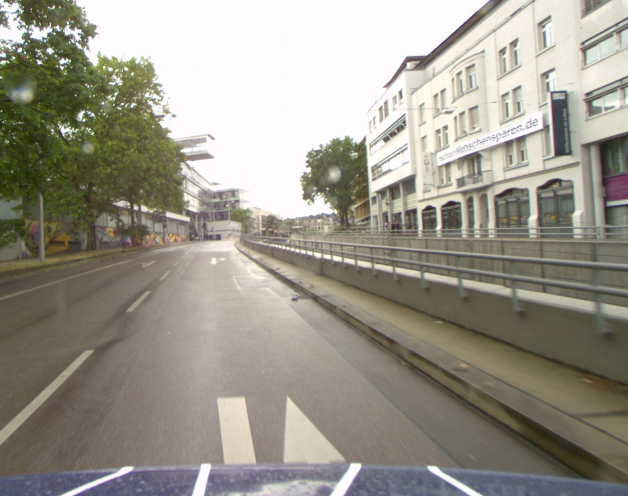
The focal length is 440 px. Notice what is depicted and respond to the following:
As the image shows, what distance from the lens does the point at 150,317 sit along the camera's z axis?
8530 mm

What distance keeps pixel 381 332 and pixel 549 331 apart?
2340mm

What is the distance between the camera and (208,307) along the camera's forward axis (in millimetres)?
9646

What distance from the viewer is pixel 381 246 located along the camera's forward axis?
103 ft

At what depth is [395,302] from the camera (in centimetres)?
838

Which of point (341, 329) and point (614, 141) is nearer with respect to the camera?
point (341, 329)

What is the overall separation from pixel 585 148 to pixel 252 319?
2918 cm

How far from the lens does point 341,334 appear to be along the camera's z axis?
7.29 meters

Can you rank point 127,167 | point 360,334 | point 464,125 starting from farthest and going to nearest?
1. point 464,125
2. point 127,167
3. point 360,334

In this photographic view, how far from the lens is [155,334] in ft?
23.1

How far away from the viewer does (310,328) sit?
768cm

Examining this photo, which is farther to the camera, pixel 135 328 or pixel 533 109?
pixel 533 109

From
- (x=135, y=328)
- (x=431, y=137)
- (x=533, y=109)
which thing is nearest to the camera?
(x=135, y=328)

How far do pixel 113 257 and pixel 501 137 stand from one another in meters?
29.6

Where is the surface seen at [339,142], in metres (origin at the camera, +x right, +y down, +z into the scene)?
(3.33, -18.67, 81.87)

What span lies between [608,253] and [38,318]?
15.3 meters

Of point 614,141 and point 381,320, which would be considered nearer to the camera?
point 381,320

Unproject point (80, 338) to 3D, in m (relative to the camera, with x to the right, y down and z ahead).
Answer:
(-3.88, 1.52, 6.67)

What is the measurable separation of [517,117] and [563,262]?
23.0 meters

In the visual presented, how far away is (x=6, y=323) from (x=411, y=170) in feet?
156

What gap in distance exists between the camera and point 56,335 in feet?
22.6

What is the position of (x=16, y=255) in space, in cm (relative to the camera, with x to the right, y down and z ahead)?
(-2245, 59, 2914)

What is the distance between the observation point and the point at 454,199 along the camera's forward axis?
146 ft
